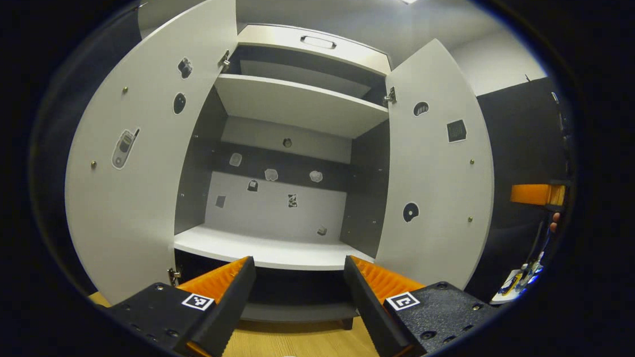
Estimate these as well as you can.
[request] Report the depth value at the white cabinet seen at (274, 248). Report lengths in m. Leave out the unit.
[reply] 0.429
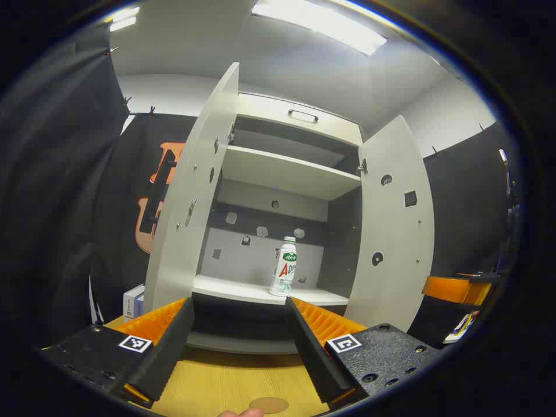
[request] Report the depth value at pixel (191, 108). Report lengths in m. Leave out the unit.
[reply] 1.397
